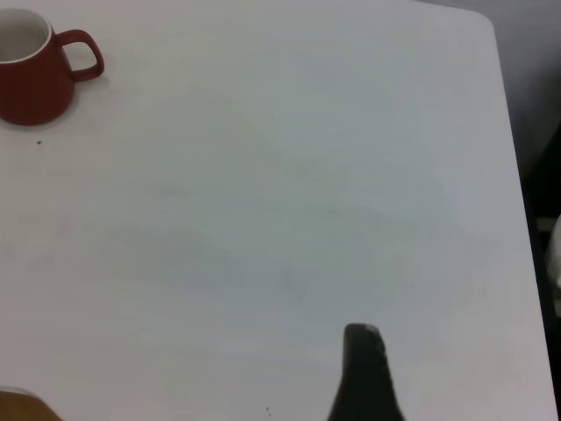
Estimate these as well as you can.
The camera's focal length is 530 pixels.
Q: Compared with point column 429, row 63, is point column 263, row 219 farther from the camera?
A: No.
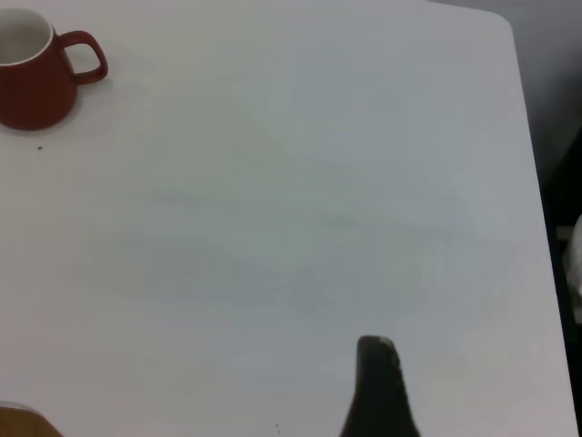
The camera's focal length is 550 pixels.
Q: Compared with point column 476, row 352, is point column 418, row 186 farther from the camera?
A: Yes.
